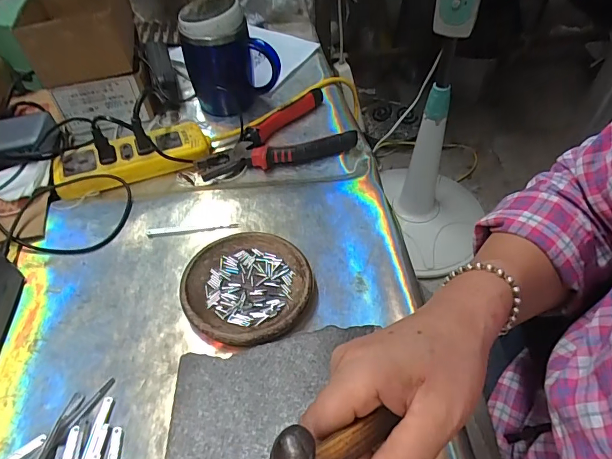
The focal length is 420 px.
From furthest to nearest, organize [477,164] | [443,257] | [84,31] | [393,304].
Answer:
[477,164], [443,257], [84,31], [393,304]

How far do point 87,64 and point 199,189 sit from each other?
199mm

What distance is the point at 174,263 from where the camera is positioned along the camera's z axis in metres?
0.41

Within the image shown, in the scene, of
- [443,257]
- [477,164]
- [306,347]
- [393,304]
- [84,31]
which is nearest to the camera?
[306,347]

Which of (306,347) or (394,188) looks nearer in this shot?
(306,347)

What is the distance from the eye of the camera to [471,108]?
134.4cm

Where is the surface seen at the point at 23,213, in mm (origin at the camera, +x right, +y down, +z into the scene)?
(-295, -17, 443)

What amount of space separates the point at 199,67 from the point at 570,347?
1.615 ft

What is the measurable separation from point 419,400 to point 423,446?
21 mm

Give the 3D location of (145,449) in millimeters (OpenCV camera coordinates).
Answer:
(-118, 162, 314)

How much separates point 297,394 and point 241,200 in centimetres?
24.3

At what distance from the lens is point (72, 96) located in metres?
0.53

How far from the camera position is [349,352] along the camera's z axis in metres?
0.23

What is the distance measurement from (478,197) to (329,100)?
714 millimetres

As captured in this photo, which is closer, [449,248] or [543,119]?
[449,248]

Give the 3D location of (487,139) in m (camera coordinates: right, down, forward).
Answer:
(0.551, -0.272, 1.289)

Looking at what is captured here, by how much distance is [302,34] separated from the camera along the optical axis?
0.71m

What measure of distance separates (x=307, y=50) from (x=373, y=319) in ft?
1.53

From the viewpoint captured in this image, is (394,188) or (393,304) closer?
(393,304)

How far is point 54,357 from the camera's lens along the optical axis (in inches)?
14.12

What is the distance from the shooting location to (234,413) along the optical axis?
27.3 centimetres

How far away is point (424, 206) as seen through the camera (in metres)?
1.13

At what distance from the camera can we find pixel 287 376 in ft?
0.94
